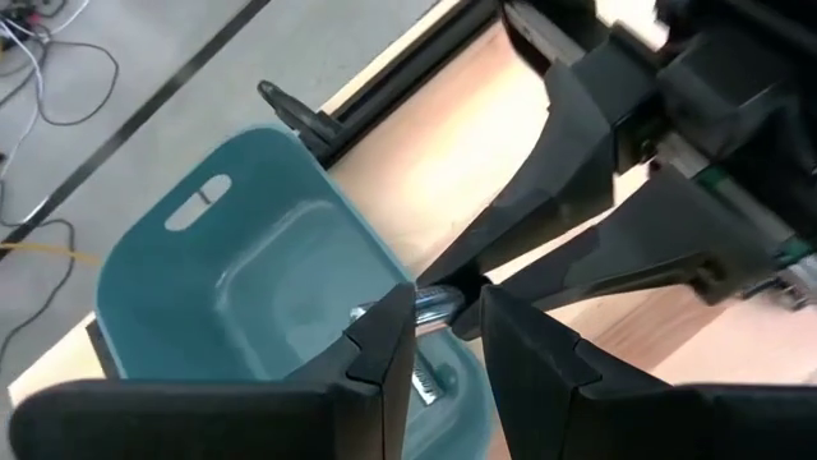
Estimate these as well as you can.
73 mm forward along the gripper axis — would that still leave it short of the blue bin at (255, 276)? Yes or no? yes
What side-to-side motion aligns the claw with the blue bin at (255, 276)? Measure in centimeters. left 12.0
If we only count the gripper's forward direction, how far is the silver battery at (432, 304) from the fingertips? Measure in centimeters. 1.2
